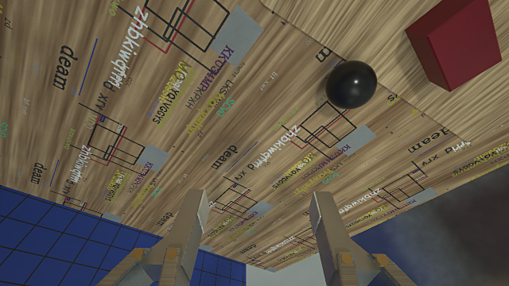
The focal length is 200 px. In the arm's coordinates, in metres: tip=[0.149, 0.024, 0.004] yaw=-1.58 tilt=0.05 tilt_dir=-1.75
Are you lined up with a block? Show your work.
Block: at (455, 41)
Where the gripper would land: (255, 124)
Gap right in the image ≈ 0.126 m
Gap up in the image ≈ 0.078 m
Image right, in the arm's axes = (cos(yaw), sin(yaw)) = (cos(-1.58), sin(-1.58)) = (-0.009, -1.000)
Image up, in the arm's axes = (-sin(yaw), cos(yaw)) = (1.000, -0.009)
Move = gap right × image right + gap up × image up = 0.126 × (-0.009, -1.000) + 0.078 × (1.000, -0.009) = (0.077, -0.127) m
Goal = tip + move = (0.149, 0.024) + (0.077, -0.127) = (0.226, -0.103) m
Length of the move = √(0.077² + (-0.127)²) = 0.149 m
Lined up (within 0.02 m)? 0.149 ≥ 0.02, so no
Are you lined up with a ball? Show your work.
Ball: at (351, 84)
Where the gripper would land: (255, 124)
Gap right in the image ≈ 0.064 m
Gap up in the image ≈ 0.054 m
Image right, in the arm's axes = (cos(yaw), sin(yaw)) = (cos(-1.58), sin(-1.58)) = (-0.009, -1.000)
Image up, in the arm's axes = (-sin(yaw), cos(yaw)) = (1.000, -0.009)
Move = gap right × image right + gap up × image up = 0.064 × (-0.009, -1.000) + 0.054 × (1.000, -0.009) = (0.053, -0.064) m
Goal = tip + move = (0.149, 0.024) + (0.053, -0.064) = (0.202, -0.040) m
Length of the move = √(0.053² + (-0.064)²) = 0.083 m
Lined up (within 0.02 m)? 0.083 ≥ 0.02, so no
